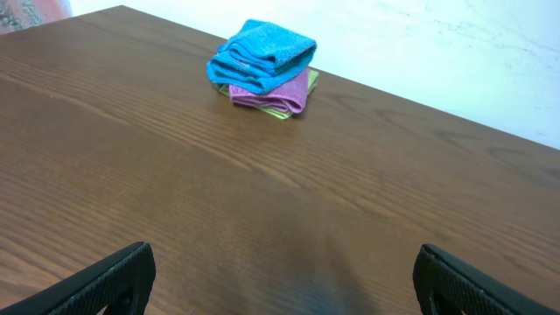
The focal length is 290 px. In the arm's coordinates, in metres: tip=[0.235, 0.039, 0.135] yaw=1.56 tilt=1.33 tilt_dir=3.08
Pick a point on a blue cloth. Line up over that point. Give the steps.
Blue cloth: at (265, 55)
Going straight down, the gripper lands: below the picture
Gap right in the picture ≈ -0.012 m
Gap up in the picture ≈ 0.329 m
Picture right, in the arm's axes = (cos(yaw), sin(yaw)) = (cos(1.56), sin(1.56)) = (0.011, 1.000)
Picture up, in the arm's axes = (-sin(yaw), cos(yaw)) = (-1.000, 0.011)
Move = gap right × picture right + gap up × picture up = -0.012 × (0.011, 1.000) + 0.329 × (-1.000, 0.011) = (-0.329, -0.008) m
New position = tip + move = (0.235, 0.039) + (-0.329, -0.008) = (-0.094, 0.031) m
Distance to move = √((-0.329)² + (-0.008)²) = 0.329 m
Lined up before moving (within 0.02 m)? 0.329 ≥ 0.02, so no
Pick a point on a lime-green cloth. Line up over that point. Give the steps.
Lime-green cloth: at (222, 87)
Going straight down, the gripper lands: below the picture
Gap right in the picture ≈ -0.065 m
Gap up in the picture ≈ 0.341 m
Picture right, in the arm's axes = (cos(yaw), sin(yaw)) = (cos(1.56), sin(1.56)) = (0.011, 1.000)
Picture up, in the arm's axes = (-sin(yaw), cos(yaw)) = (-1.000, 0.011)
Move = gap right × picture right + gap up × picture up = -0.065 × (0.011, 1.000) + 0.341 × (-1.000, 0.011) = (-0.342, -0.061) m
New position = tip + move = (0.235, 0.039) + (-0.342, -0.061) = (-0.107, -0.022) m
Distance to move = √((-0.342)² + (-0.061)²) = 0.347 m
Lined up before moving (within 0.02 m)? 0.347 ≥ 0.02, so no
